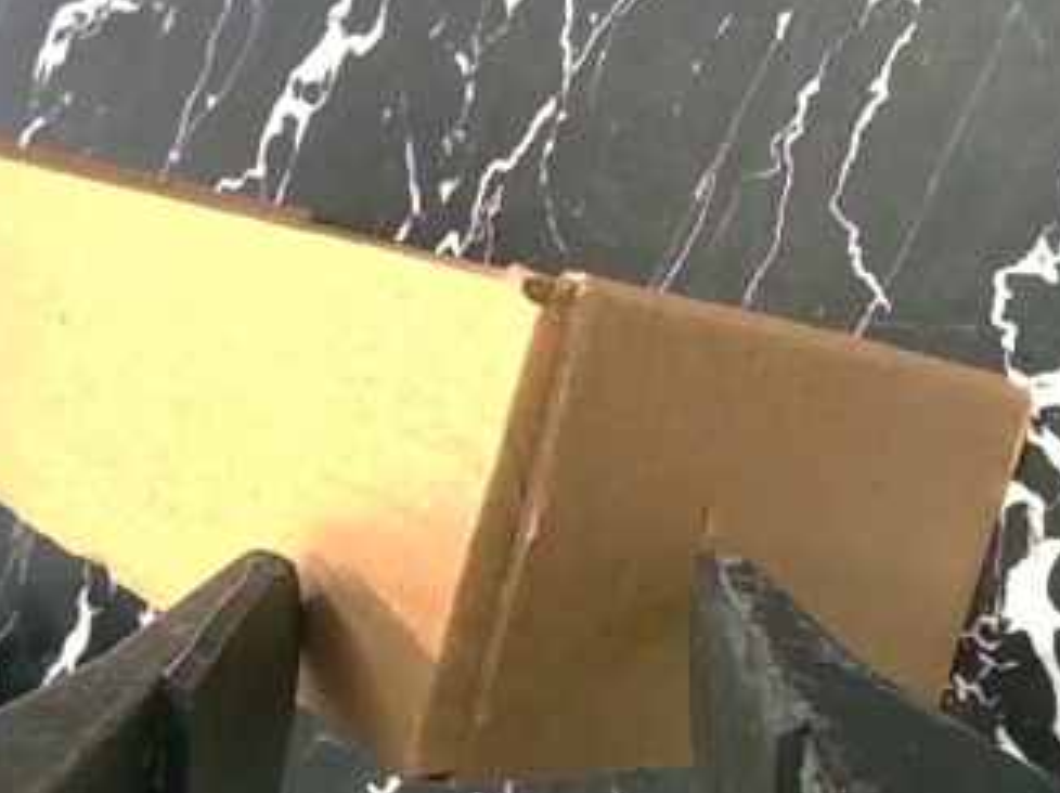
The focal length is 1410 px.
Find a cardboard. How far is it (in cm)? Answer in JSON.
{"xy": [209, 378], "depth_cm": 17.3}
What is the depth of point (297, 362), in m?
0.162
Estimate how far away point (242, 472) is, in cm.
16.6
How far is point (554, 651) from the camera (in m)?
0.146
